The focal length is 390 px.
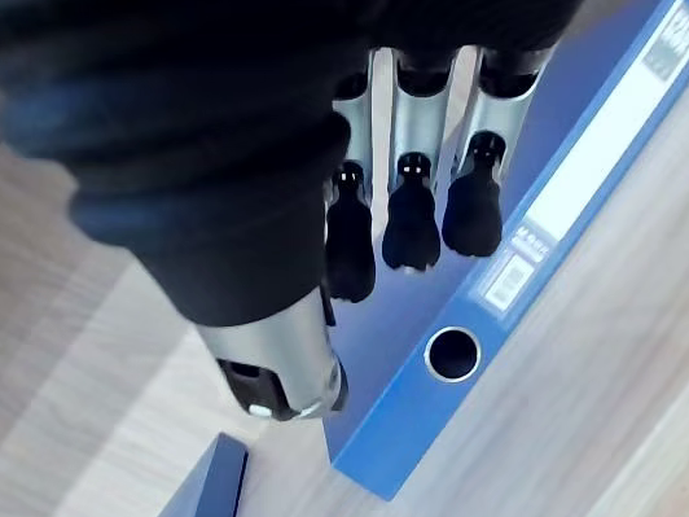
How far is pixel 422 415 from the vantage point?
221 millimetres

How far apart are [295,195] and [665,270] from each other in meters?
0.17

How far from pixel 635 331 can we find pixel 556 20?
13.5cm

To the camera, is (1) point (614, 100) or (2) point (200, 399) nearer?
(1) point (614, 100)

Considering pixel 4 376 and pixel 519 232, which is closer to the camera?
pixel 519 232

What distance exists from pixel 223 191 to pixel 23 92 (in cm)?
2.8

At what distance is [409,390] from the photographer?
22.1 cm

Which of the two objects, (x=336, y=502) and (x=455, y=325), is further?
(x=336, y=502)

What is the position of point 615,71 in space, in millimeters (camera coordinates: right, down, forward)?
(147, -101, 206)

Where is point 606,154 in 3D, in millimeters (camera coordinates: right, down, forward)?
(143, -57, 209)

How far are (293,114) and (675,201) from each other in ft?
0.63

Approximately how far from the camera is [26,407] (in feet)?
1.37

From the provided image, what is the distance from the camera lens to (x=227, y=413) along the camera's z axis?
1.513ft

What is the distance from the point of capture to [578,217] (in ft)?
0.69

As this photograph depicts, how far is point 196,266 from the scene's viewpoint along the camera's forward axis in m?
0.07

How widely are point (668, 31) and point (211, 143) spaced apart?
263 millimetres

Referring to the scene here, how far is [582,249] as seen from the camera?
0.20 metres

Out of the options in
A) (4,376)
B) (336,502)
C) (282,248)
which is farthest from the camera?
(4,376)

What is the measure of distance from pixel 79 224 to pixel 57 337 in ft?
1.43

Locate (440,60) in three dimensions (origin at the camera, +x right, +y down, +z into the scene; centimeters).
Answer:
(2.3, -4.7, 9.1)

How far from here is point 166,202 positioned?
2.51 inches

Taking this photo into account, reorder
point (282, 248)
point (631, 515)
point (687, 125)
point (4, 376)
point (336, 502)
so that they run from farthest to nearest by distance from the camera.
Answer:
point (4, 376) → point (336, 502) → point (687, 125) → point (631, 515) → point (282, 248)

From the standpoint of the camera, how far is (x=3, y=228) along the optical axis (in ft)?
1.29
